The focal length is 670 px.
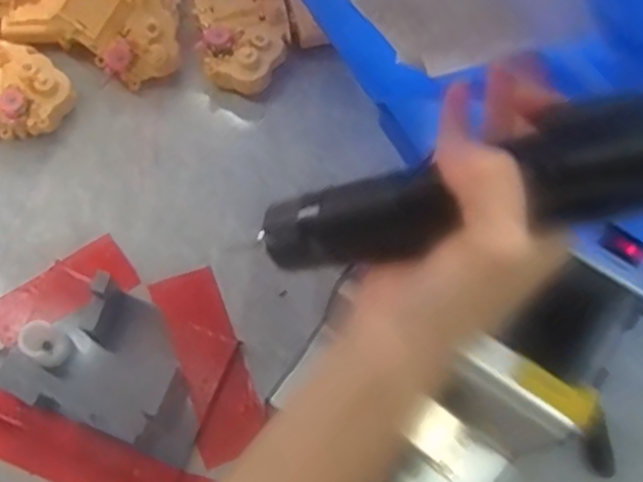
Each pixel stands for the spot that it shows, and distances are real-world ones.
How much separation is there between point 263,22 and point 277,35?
0.048 feet

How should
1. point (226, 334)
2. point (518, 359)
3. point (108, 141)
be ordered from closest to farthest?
point (518, 359)
point (226, 334)
point (108, 141)

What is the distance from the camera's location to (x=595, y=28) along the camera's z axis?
0.27 meters

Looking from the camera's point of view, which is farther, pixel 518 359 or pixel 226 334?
pixel 226 334

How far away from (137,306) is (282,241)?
19.3 cm

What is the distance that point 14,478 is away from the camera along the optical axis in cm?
40.6

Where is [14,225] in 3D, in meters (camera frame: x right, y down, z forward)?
(-0.224, -0.011, 0.466)

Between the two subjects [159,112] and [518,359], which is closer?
[518,359]

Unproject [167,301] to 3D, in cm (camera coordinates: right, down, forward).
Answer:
(-10.9, 4.2, 45.9)

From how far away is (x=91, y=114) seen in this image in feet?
1.66

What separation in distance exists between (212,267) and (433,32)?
224 millimetres

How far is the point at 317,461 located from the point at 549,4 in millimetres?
210

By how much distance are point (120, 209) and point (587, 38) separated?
32.9 centimetres

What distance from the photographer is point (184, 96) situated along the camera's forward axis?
0.52 meters

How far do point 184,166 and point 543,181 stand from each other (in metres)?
0.31

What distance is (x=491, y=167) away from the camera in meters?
0.23

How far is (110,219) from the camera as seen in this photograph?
1.564ft

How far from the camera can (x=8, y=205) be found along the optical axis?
471mm

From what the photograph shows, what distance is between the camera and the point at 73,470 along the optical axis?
40.7cm

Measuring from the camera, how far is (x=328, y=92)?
533mm

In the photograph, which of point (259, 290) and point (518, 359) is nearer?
point (518, 359)

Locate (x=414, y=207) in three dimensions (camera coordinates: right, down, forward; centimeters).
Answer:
(3.7, -1.4, 27.5)

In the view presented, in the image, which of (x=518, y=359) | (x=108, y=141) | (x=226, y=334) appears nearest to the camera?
(x=518, y=359)
